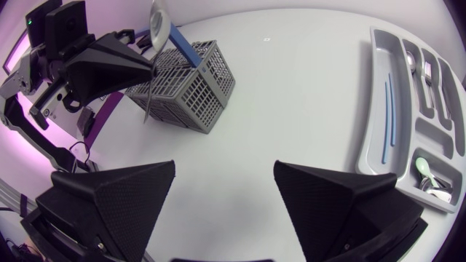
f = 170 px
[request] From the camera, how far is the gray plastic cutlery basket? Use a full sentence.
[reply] The picture puts the gray plastic cutlery basket at a depth of 255 mm.
